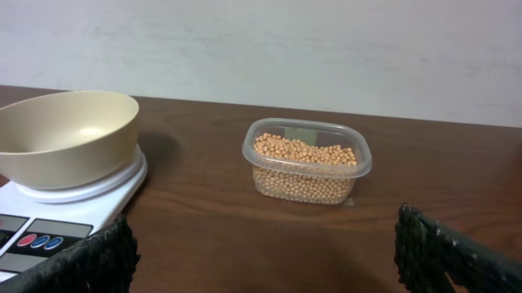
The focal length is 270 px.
the way the bowl @ (69, 130) has to move sideways to be horizontally centred in the shot: right.
The gripper backs away from the scale @ (50, 218) by moving to the right.
The vertical direction in the picture that takes the bowl @ (69, 130) to the scale @ (50, 218) is down.
